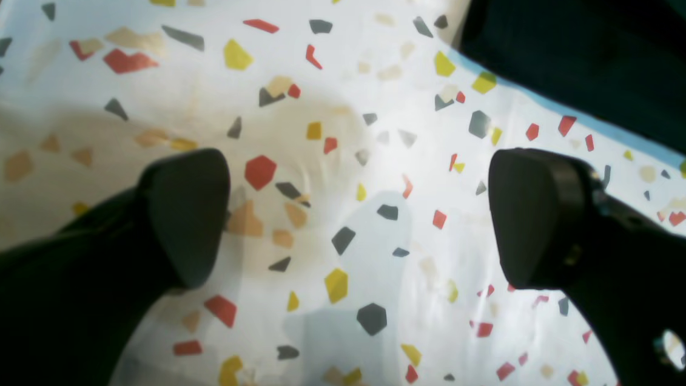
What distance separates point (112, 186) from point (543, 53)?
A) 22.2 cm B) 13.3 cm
A
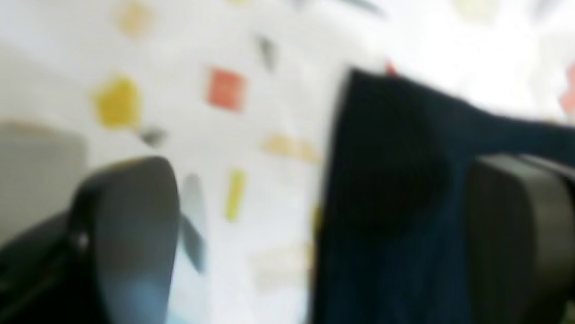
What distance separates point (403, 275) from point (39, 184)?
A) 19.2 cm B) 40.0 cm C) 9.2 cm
C
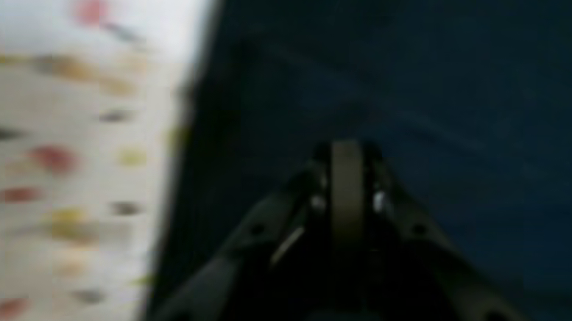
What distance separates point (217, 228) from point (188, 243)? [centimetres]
1.4 cm
